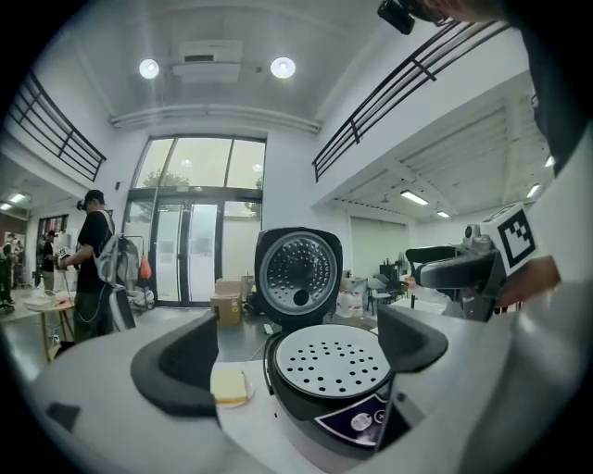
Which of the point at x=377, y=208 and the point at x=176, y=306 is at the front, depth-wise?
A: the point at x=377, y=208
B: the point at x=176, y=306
B
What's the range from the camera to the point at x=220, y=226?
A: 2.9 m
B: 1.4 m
A
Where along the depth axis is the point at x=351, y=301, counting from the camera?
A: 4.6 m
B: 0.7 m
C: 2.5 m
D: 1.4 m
C
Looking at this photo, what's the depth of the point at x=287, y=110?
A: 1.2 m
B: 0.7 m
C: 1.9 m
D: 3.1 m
D
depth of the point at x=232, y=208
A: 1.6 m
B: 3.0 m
B
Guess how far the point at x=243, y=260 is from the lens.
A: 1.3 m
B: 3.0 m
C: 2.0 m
B
